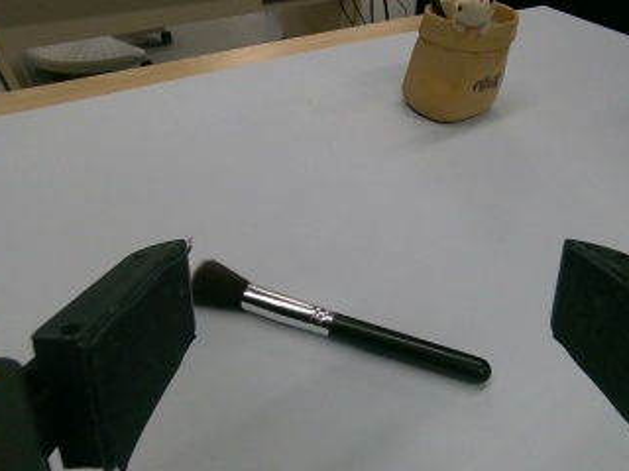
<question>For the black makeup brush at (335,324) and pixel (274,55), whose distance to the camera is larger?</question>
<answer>Pixel (274,55)</answer>
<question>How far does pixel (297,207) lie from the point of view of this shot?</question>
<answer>Roughly 27.3 cm</answer>
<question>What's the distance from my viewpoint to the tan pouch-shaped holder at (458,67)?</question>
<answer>Roughly 32.0 cm</answer>
